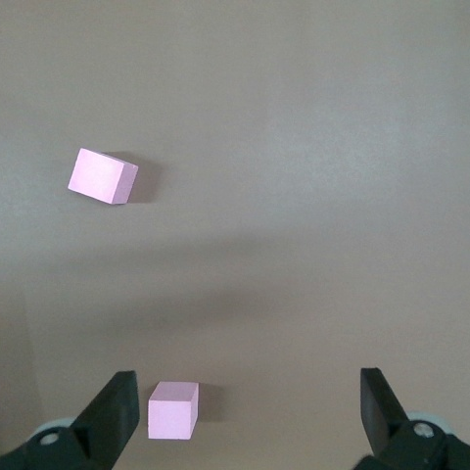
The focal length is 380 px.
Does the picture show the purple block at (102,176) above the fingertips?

yes

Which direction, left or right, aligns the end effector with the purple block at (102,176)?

left

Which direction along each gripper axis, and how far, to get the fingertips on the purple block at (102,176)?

left 22.0 cm, up 10.0 cm, forward 36.2 cm

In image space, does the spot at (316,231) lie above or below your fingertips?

above

